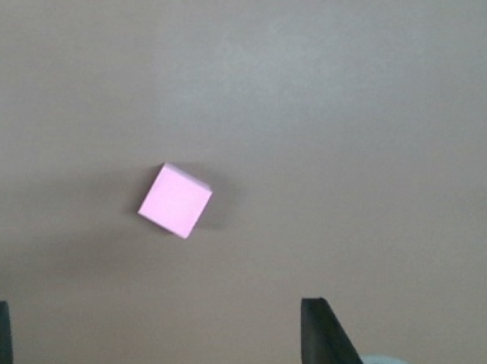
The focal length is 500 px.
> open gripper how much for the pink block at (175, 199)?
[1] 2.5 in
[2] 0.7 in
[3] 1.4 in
1
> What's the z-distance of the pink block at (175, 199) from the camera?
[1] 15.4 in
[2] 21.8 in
2
